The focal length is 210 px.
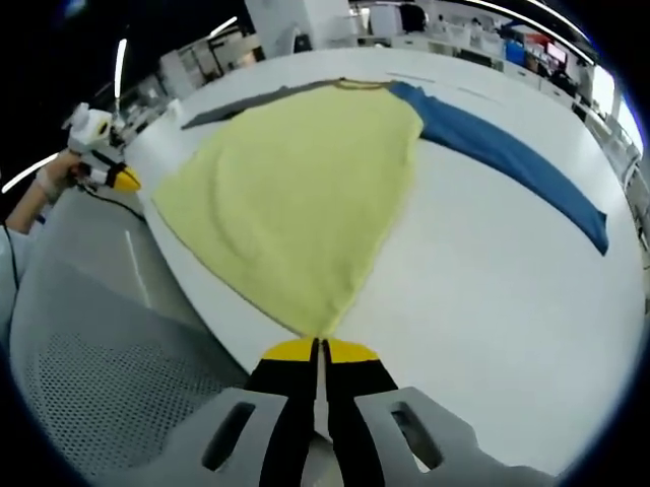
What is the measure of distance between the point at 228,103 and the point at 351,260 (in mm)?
613

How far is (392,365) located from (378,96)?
372 millimetres

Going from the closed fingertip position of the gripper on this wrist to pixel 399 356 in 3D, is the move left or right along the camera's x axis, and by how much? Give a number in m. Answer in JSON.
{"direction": "right", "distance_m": 0.033}

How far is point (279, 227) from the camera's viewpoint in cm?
17.4

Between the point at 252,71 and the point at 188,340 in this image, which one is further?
the point at 252,71

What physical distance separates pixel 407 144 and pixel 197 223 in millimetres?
239

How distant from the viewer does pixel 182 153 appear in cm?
35.3

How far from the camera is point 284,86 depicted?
0.420 m

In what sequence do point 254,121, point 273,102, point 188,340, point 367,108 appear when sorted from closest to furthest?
1. point 188,340
2. point 367,108
3. point 254,121
4. point 273,102

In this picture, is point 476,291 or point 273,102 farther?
point 273,102

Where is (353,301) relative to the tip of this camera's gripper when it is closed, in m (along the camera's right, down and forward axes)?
(0.009, -0.020, 0.001)

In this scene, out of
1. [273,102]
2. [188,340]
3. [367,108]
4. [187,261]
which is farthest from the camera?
[273,102]

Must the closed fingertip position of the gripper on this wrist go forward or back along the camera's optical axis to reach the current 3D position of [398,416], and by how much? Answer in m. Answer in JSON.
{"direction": "back", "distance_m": 0.076}

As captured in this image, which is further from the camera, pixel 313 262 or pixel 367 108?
pixel 367 108

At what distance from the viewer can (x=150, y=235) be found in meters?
0.232

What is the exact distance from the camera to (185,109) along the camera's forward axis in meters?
0.759

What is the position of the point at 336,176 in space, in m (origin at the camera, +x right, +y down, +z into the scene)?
(0.014, -0.064, 0.194)

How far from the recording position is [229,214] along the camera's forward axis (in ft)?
0.652

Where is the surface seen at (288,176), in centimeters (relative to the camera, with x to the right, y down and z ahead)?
(-3.3, -6.9, 20.9)

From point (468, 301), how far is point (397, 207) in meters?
0.089

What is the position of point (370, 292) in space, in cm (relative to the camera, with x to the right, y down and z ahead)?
(3.0, 3.0, 13.0)

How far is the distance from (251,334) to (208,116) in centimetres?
59.3

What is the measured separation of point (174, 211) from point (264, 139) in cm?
16.0

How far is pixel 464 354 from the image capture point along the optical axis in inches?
3.70

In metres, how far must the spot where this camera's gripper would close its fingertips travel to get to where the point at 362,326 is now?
0.017

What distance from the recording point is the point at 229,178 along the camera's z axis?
0.778ft

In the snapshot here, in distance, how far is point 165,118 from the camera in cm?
87.6
